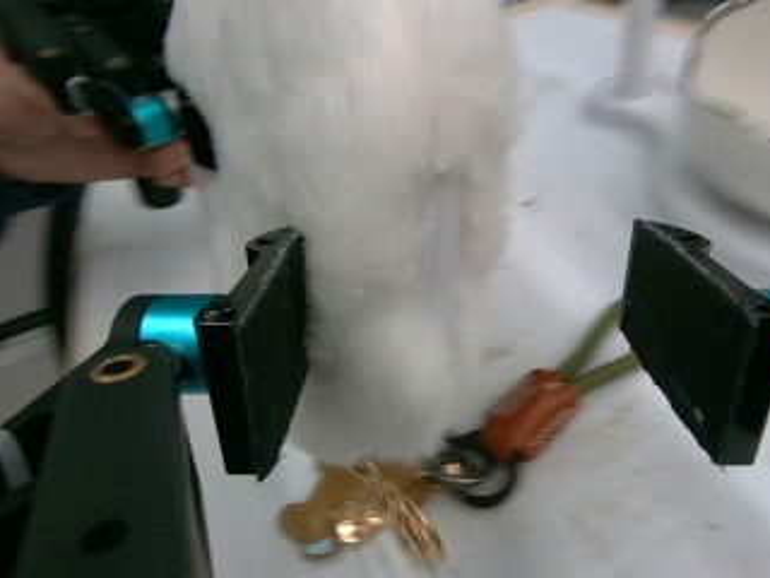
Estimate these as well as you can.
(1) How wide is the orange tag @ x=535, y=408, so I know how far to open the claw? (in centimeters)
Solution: 2.3cm
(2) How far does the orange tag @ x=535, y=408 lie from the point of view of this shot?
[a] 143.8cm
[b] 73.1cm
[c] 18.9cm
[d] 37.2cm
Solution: [c]
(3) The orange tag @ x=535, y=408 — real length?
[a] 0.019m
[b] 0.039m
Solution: [b]
